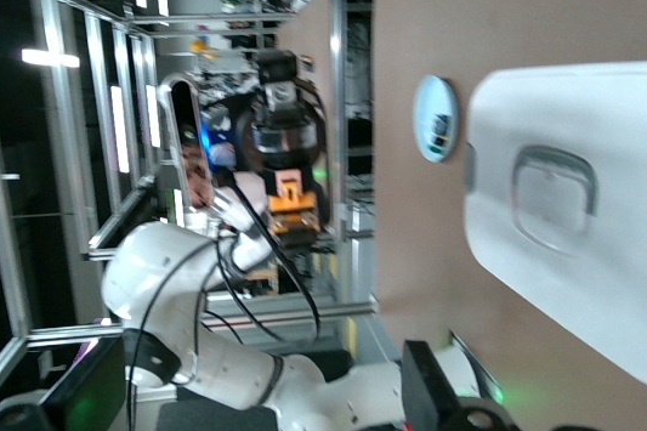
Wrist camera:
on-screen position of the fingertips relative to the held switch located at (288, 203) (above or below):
Below
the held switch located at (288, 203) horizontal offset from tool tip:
Right: 0.4 cm
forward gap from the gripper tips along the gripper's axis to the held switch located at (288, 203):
23.8 cm
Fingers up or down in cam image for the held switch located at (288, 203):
Up
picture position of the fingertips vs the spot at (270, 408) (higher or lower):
Higher
